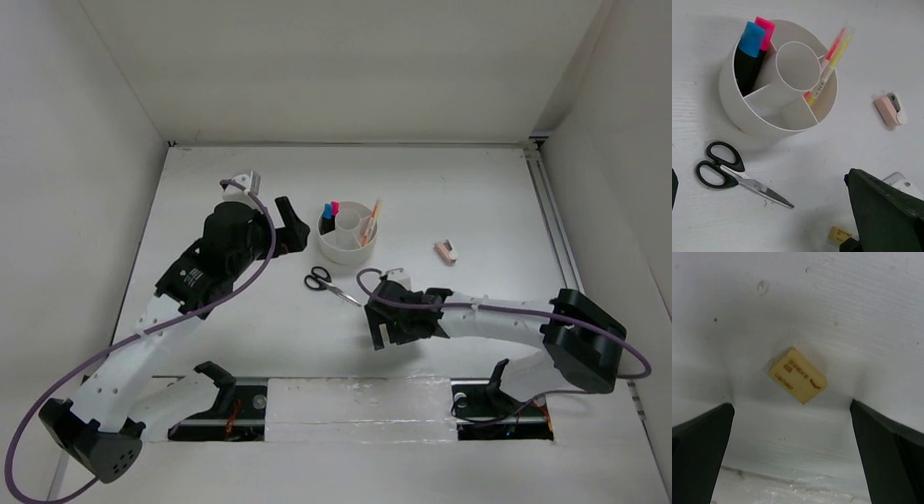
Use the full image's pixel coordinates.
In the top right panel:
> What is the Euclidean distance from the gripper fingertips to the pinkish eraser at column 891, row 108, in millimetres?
445 millimetres
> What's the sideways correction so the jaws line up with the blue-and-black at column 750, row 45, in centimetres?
Left: 2.0 centimetres
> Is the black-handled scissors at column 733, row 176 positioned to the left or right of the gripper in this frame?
Left
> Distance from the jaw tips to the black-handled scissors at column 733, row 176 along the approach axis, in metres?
0.134 metres
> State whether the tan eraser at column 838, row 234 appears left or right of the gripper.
Right
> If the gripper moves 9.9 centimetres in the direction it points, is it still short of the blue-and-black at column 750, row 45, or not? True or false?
True
